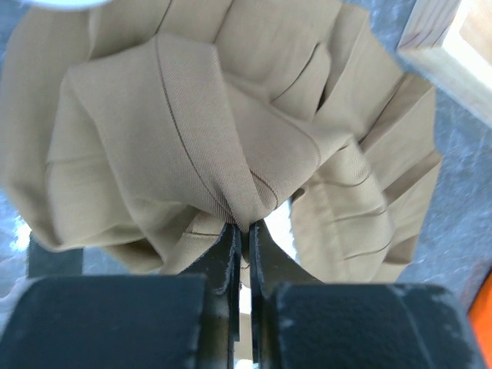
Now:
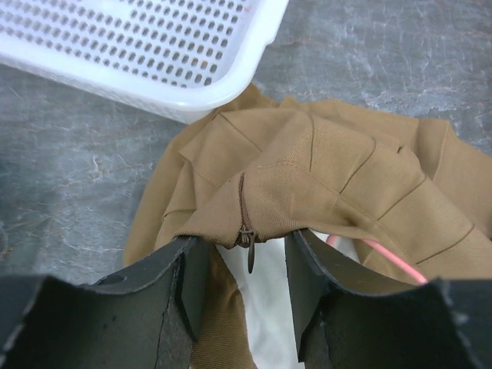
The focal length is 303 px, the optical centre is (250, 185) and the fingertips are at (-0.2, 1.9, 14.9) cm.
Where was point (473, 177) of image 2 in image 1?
[370, 76]
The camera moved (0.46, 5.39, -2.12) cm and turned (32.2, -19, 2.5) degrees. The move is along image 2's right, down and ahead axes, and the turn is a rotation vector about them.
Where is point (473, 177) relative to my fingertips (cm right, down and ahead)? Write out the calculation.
In image 1: (370, 76)
Lens distortion: small
With the camera's turn undone = (370, 76) rotated by (-32.2, 19, -2.5) degrees = (499, 241)
Disparity in y = 241 − 177 = 64 px
Pixels from centre = 241 − 185 = 56 px
Depth = (focal length × move down − pixels from centre × move ahead) / disparity = (303 × 5.39 − 56 × (-2.12)) / 64 = (1633.17 − (-118.72)) / 64 = 1751.89 / 64 = 27.4 cm
Right of the camera ≈ 20.6 cm
Down from the camera ≈ -0.8 cm
From the fingertips = (right, down, depth) − fingertips = (20.6, -0.8, 27.4) − (-0.2, 1.9, 14.9) = (20.8, -2.7, 12.5) cm
Between the fingers? no
